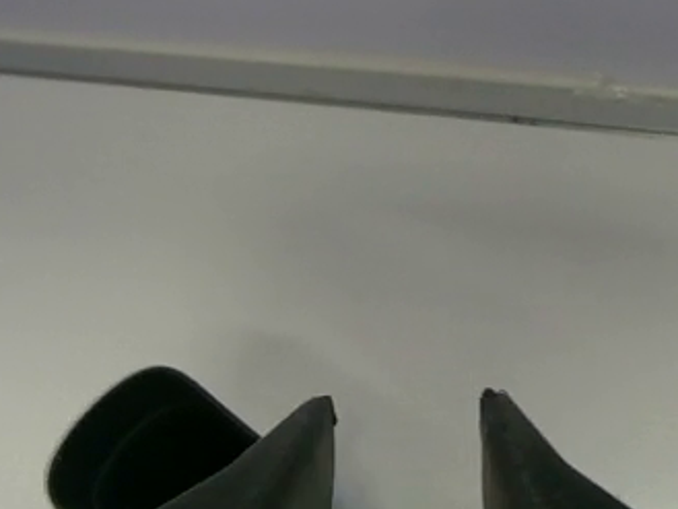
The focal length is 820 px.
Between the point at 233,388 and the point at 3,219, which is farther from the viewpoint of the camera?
the point at 3,219

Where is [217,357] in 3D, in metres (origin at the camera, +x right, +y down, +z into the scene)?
(-0.051, 0.045, 0.356)

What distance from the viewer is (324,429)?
140 mm

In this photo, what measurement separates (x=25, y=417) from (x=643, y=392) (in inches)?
10.21

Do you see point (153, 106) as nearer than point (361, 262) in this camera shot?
No

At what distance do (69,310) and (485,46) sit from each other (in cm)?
23.6

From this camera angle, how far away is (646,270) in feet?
1.080

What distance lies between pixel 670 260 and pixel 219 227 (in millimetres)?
206

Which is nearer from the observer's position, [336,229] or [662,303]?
[662,303]

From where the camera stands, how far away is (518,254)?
349mm

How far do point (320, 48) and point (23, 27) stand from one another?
0.189 m

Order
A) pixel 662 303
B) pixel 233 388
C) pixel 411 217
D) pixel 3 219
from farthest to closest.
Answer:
pixel 3 219, pixel 411 217, pixel 233 388, pixel 662 303

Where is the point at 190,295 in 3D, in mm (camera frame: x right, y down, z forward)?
(-66, 19, 378)

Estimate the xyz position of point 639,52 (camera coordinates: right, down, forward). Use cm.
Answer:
(14.2, -9.6, 37.7)

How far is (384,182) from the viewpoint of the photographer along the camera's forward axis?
388mm

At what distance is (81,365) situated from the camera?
0.371m

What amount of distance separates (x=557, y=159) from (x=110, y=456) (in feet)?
0.769

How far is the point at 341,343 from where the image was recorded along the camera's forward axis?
0.346 m

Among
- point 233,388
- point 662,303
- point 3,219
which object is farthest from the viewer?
point 3,219

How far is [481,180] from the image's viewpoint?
376mm

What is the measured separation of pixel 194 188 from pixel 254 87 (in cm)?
7.1

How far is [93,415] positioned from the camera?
0.244 meters

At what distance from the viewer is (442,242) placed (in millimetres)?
362
